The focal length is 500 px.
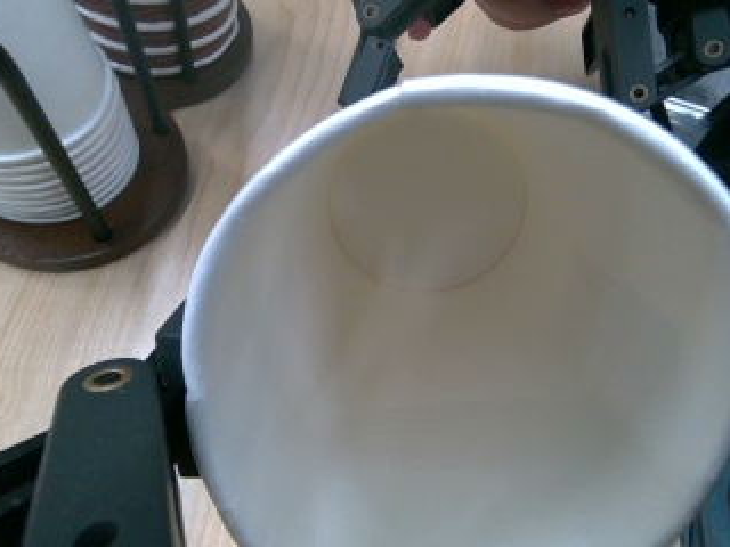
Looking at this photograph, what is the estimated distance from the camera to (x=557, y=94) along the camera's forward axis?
5.6 cm

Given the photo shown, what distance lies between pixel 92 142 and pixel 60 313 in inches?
3.00

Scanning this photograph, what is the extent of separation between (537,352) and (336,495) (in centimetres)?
5.0

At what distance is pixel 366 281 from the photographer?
5.45 inches

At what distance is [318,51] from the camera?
312mm

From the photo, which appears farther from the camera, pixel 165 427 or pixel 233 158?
pixel 233 158

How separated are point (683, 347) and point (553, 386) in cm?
2.8

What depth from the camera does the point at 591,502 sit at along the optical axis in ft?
0.263

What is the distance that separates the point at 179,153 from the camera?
0.250m

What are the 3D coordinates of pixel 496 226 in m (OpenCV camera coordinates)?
(0.033, -0.012, 0.124)

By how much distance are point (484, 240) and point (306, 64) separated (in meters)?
0.224

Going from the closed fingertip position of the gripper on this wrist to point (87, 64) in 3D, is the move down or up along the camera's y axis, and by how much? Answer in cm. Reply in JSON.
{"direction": "up", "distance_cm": 8.1}

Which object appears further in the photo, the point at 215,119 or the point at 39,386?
the point at 215,119

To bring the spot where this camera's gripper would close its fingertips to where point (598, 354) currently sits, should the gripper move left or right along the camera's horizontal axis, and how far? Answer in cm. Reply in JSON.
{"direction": "right", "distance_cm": 3.0}

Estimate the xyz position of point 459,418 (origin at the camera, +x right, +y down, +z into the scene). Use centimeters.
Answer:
(2.1, 3.1, 10.7)

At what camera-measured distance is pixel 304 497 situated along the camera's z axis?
8.3 cm

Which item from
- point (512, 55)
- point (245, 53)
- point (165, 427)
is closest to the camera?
point (165, 427)

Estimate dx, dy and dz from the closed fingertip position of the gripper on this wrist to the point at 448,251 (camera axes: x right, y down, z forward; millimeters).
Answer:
(10, -8, 22)

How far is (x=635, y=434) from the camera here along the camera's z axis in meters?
0.079

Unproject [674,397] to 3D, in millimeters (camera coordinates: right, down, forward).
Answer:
(47, 19, 74)

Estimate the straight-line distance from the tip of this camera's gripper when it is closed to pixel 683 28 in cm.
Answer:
11.5

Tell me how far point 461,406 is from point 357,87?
0.346ft

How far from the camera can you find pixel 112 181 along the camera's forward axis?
225mm

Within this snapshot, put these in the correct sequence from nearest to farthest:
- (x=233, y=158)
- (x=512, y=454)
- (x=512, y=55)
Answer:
(x=512, y=454) < (x=233, y=158) < (x=512, y=55)

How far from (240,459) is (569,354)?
63 millimetres

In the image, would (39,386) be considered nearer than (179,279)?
Yes

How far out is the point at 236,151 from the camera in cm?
27.0
